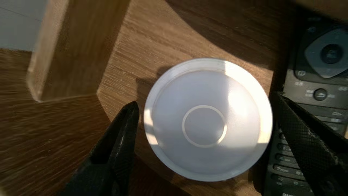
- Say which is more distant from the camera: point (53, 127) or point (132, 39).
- point (132, 39)
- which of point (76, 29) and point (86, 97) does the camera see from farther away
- point (86, 97)
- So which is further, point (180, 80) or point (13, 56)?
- point (13, 56)
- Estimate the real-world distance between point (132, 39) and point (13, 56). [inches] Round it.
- 4 inches
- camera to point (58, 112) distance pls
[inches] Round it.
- 5 inches
